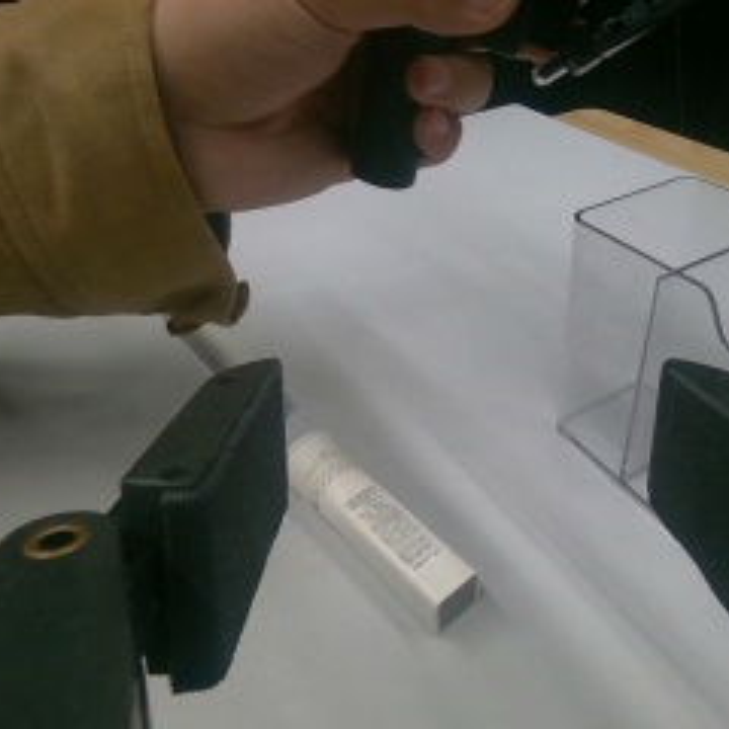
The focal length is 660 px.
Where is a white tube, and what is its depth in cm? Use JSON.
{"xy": [426, 572], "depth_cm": 21.5}
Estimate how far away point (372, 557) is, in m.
0.229
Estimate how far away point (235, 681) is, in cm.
21.0
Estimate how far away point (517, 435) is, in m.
0.292
